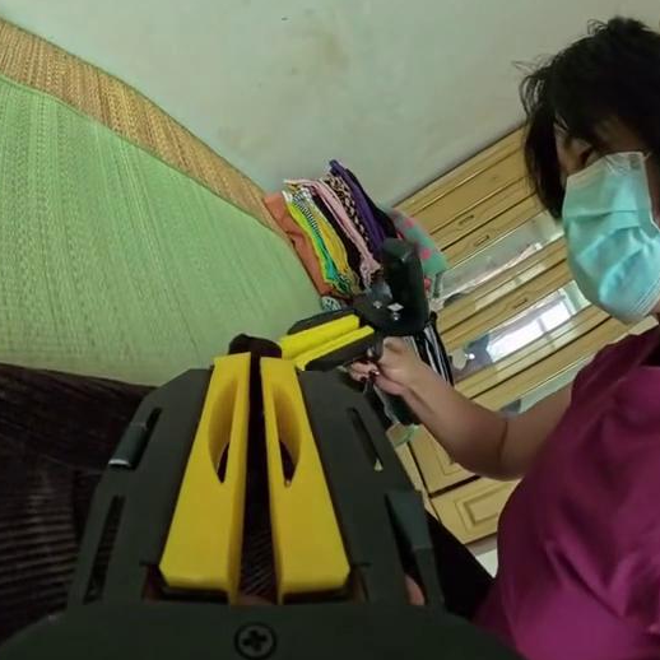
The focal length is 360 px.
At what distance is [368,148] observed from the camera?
2.53 m

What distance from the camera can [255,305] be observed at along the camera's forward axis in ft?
3.88

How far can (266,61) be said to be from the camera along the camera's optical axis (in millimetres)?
1475

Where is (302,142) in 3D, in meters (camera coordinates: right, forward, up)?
(-0.131, 2.129, 1.194)

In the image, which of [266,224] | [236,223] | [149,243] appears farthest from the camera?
[266,224]

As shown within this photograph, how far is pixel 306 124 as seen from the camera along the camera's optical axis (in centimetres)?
200.4

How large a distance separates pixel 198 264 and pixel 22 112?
639 millimetres

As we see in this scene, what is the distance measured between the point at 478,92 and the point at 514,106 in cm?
70.5

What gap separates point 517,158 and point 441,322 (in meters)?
1.80

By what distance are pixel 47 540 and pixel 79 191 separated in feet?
2.40

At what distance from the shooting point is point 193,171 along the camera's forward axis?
1.33 metres

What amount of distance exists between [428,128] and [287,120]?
1353 mm

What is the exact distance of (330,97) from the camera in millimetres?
1898

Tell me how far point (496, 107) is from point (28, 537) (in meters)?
3.83

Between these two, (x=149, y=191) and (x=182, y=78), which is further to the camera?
(x=182, y=78)

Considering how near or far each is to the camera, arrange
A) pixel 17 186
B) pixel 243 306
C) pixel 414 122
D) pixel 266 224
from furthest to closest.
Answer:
pixel 414 122 > pixel 266 224 > pixel 243 306 > pixel 17 186

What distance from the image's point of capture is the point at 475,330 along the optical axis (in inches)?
130.40

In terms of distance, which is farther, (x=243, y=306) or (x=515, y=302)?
(x=515, y=302)

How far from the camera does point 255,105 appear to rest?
5.528 ft

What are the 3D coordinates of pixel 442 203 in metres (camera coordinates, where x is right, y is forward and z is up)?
(1.131, 3.399, 1.241)

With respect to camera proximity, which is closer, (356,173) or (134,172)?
(134,172)

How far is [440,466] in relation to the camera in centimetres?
305.2

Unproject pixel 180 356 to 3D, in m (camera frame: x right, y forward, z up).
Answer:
(-0.307, 0.691, -0.050)
